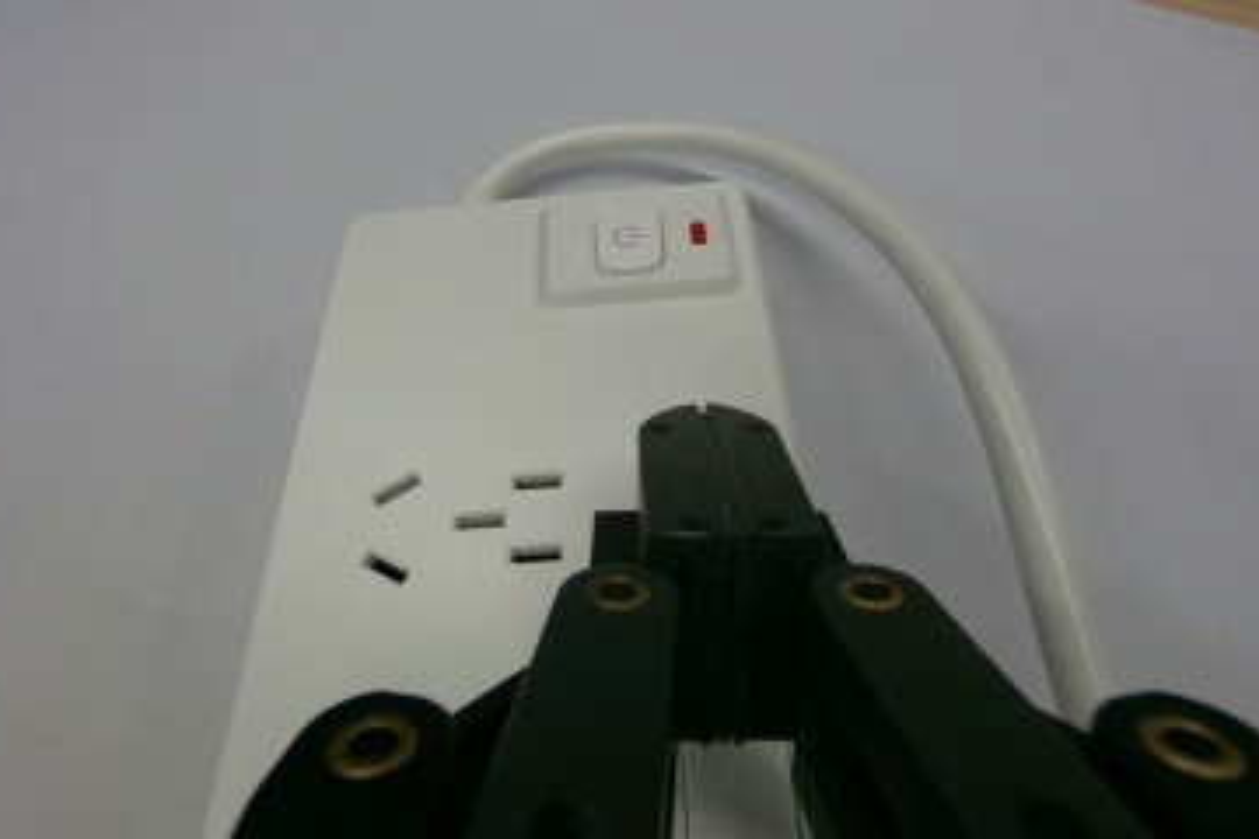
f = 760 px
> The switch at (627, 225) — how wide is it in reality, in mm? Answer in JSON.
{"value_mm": 13}
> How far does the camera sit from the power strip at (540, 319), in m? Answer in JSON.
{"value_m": 0.142}
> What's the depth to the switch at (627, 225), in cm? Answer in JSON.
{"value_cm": 15.1}
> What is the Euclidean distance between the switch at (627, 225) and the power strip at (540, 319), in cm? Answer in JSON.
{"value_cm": 2.7}
